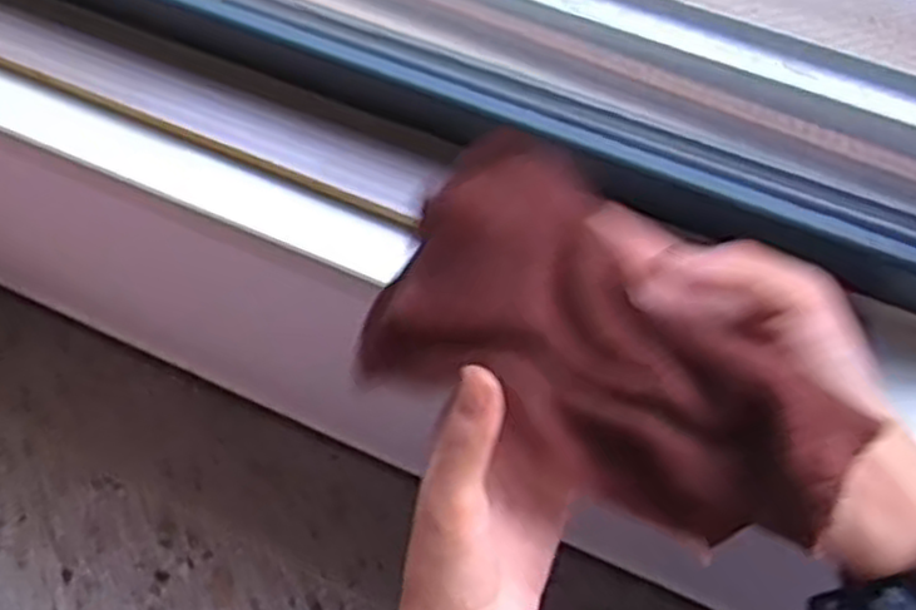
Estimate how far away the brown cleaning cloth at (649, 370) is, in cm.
30.9
